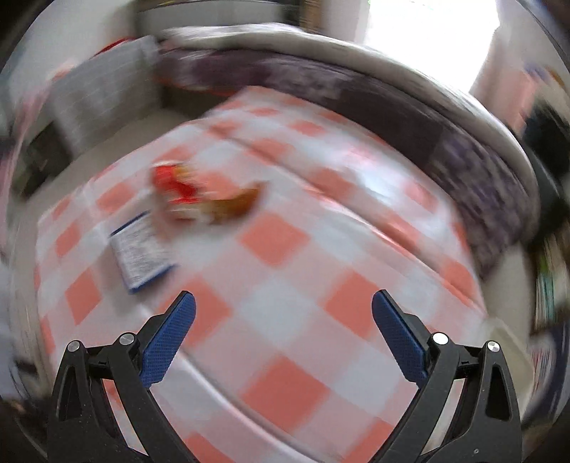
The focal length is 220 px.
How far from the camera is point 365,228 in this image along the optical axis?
0.26 metres

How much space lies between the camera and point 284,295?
0.20 metres

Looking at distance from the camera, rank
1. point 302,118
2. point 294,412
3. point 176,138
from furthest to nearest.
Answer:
point 302,118, point 176,138, point 294,412

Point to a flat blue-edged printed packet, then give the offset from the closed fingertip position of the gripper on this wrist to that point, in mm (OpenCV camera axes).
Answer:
(141, 249), offset (-154, -19, 68)

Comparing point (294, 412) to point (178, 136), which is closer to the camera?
point (294, 412)

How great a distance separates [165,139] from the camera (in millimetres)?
351

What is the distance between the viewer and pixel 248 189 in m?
0.26

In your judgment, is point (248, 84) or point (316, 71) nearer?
point (316, 71)

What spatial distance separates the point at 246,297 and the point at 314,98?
47.8 centimetres

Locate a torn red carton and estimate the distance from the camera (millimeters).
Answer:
(173, 189), 225 millimeters

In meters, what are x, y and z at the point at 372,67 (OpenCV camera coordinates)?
(0.222, -0.421, 0.409)

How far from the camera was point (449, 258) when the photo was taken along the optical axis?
0.788ft

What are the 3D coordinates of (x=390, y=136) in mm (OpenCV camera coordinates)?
(222, -204, 393)

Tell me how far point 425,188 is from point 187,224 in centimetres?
37.5

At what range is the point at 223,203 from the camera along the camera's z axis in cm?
24.2

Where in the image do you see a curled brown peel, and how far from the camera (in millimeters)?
[242,203], 246 millimeters

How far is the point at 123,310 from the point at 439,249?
0.39 meters

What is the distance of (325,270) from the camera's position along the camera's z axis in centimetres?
22.3

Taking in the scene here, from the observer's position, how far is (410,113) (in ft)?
1.17

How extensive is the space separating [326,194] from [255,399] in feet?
0.82
